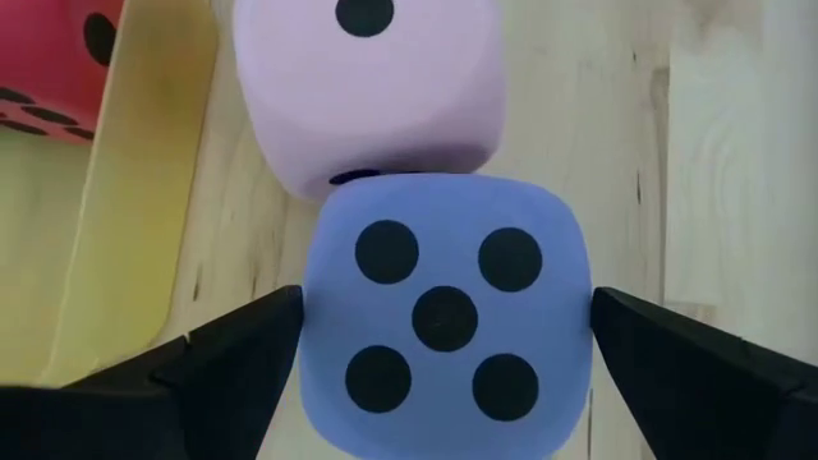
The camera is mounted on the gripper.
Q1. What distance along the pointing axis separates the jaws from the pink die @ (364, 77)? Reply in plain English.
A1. 1.1 inches from the fingertips.

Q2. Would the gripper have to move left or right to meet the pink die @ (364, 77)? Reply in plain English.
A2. Should be left.

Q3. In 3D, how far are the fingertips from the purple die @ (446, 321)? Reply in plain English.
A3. The gap is 0.2 inches.

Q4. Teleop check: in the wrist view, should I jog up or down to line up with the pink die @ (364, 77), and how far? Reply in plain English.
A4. About 2.2 inches up.

